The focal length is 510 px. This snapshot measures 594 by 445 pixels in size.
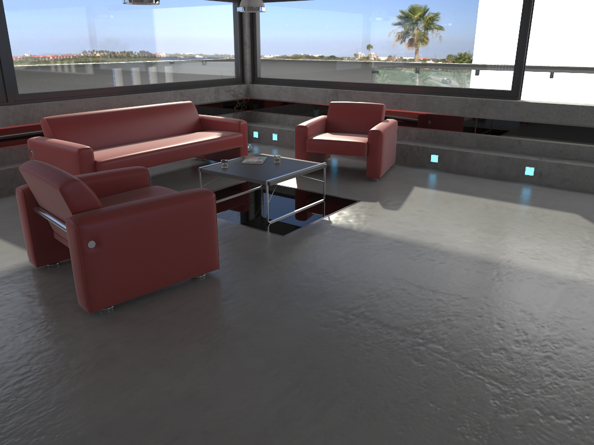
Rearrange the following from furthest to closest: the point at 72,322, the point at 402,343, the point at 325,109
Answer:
the point at 325,109, the point at 72,322, the point at 402,343

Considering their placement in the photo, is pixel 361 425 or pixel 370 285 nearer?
pixel 361 425

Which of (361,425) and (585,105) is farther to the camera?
(585,105)

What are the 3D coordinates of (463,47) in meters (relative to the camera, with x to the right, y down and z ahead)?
(2.31, -2.44, 7.16)

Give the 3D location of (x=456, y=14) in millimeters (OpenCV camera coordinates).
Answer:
(2206, -2870, 7100)

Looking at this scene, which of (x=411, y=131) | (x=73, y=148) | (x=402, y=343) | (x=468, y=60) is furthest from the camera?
(x=411, y=131)

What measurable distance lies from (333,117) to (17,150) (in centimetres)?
412

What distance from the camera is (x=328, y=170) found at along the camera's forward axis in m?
7.18

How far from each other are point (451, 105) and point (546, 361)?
16.7 ft

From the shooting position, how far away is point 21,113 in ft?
20.6

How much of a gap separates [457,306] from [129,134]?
187 inches

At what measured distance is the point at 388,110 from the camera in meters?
7.87

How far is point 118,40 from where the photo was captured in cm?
728

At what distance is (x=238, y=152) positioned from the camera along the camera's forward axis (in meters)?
7.21

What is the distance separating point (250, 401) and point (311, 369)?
407mm

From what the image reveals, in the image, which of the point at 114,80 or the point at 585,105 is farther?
the point at 114,80

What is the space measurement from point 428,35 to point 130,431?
6776 millimetres

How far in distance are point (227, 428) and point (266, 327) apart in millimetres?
909

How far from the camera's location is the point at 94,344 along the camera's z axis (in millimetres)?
3037

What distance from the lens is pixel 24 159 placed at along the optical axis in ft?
21.0

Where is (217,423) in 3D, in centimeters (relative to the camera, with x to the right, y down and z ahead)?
(-37, 94, 241)

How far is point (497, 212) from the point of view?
17.7 ft

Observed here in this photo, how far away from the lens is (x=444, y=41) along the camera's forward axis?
23.9 ft
